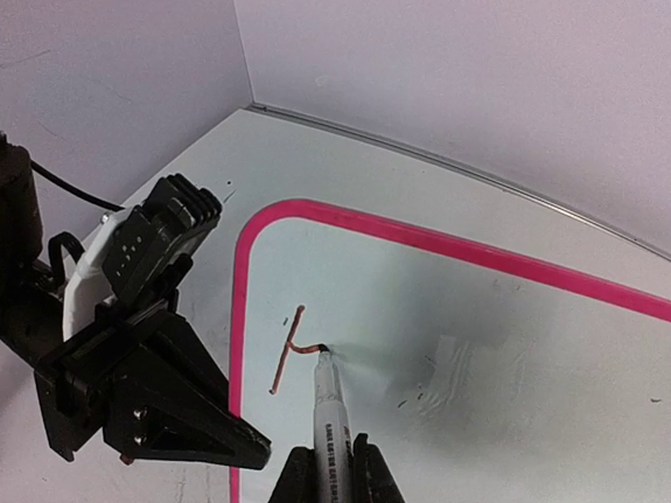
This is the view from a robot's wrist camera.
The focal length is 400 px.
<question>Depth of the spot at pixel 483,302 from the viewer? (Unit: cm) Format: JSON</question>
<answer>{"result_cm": 12}</answer>
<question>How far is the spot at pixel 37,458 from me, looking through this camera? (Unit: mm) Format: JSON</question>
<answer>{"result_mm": 303}</answer>
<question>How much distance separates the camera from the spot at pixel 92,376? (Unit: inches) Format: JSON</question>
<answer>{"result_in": 6}</answer>
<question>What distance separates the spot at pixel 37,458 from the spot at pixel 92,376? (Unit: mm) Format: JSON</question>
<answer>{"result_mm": 315}</answer>
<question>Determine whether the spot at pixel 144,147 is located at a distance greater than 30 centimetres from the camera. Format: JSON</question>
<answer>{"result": true}</answer>
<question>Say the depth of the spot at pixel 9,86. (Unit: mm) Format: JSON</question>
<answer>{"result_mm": 345}</answer>
